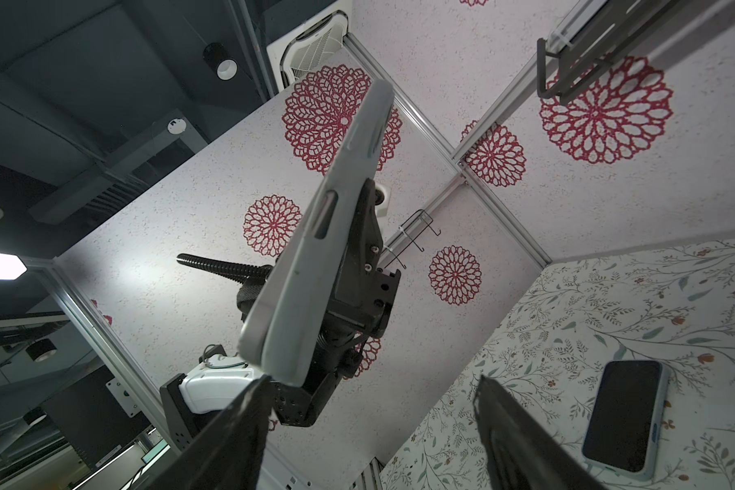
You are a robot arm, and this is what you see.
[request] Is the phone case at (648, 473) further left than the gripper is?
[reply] No.
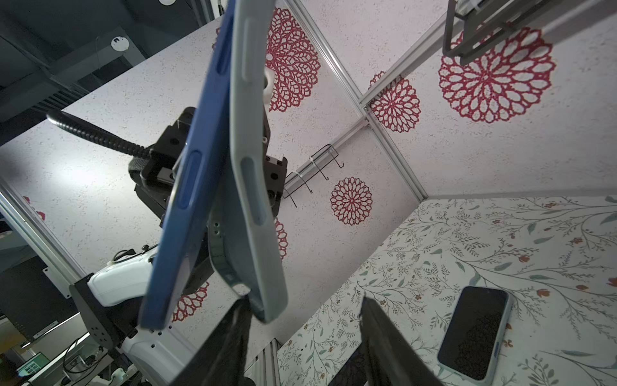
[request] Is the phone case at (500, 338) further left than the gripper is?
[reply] No.
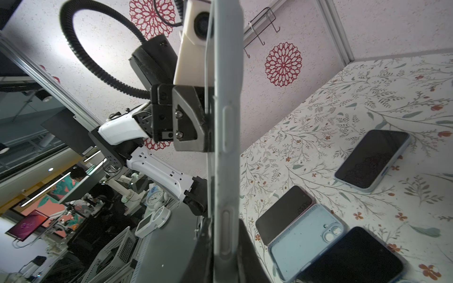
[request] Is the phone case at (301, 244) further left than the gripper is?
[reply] No.
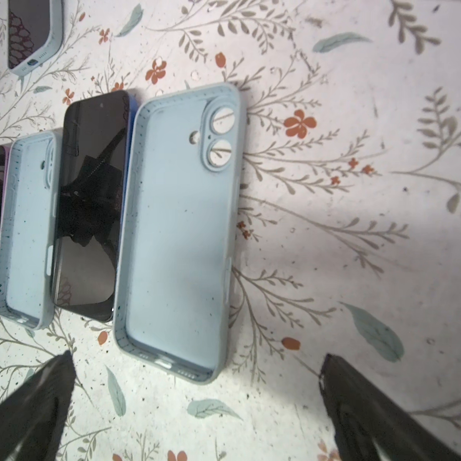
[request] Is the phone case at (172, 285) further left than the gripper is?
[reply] Yes.
